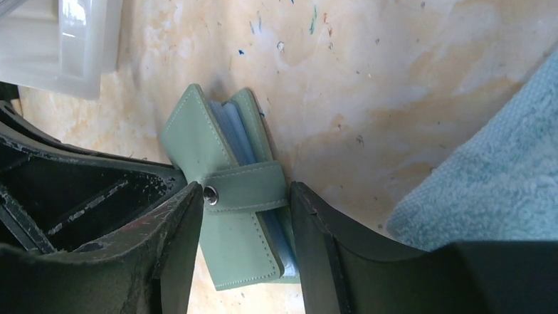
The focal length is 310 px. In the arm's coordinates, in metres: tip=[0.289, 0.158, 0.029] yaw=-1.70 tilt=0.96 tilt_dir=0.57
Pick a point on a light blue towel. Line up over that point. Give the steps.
Light blue towel: at (485, 199)
Where the gripper would land: (248, 187)
Gap right in the image ~ 0.092 m
Gap up in the image ~ 0.019 m (measured in the arm's xy plane; from this camera angle, the point appears below the landing spot)
Image right, in the arm's axes = (cos(yaw), sin(yaw)) = (cos(-1.70), sin(-1.70)) = (-0.129, -0.992)
Image up, in the arm's axes = (-sin(yaw), cos(yaw)) = (0.992, -0.129)
Move = gap right * image right + gap up * image up = 0.092 * (-0.129, -0.992) + 0.019 * (0.992, -0.129) = (0.007, -0.094) m
New position = tip + move = (0.289, 0.158) + (0.007, -0.094) = (0.296, 0.064) m
Distance to move = sqrt(0.007**2 + (-0.094)**2) = 0.094 m
Lined up before moving (within 0.02 m)? 0.094 >= 0.02, so no
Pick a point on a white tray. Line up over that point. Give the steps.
White tray: at (48, 50)
Where the gripper would land: (248, 187)
Gap right in the image ~ -0.202 m
Gap up in the image ~ 0.075 m
Image right, in the arm's axes = (cos(yaw), sin(yaw)) = (cos(-1.70), sin(-1.70)) = (-0.129, -0.992)
Image up, in the arm's axes = (-sin(yaw), cos(yaw)) = (0.992, -0.129)
Move = gap right * image right + gap up * image up = -0.202 * (-0.129, -0.992) + 0.075 * (0.992, -0.129) = (0.100, 0.191) m
New position = tip + move = (0.289, 0.158) + (0.100, 0.191) = (0.389, 0.349) m
Distance to move = sqrt(0.100**2 + 0.191**2) = 0.216 m
Lined up before moving (within 0.02 m)? 0.216 >= 0.02, so no
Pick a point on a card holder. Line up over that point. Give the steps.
Card holder: at (246, 237)
Where the gripper would land: (248, 187)
Gap right in the image ~ 0.000 m
Gap up in the image ~ -0.025 m
Image right, in the arm's axes = (cos(yaw), sin(yaw)) = (cos(-1.70), sin(-1.70)) = (-0.129, -0.992)
Image up, in the arm's axes = (-sin(yaw), cos(yaw)) = (0.992, -0.129)
Move = gap right * image right + gap up * image up = 0.000 * (-0.129, -0.992) + (-0.025) * (0.992, -0.129) = (-0.025, 0.003) m
New position = tip + move = (0.289, 0.158) + (-0.025, 0.003) = (0.264, 0.161) m
Distance to move = sqrt((-0.025)**2 + 0.003**2) = 0.025 m
Lined up before moving (within 0.02 m)? 0.025 >= 0.02, so no
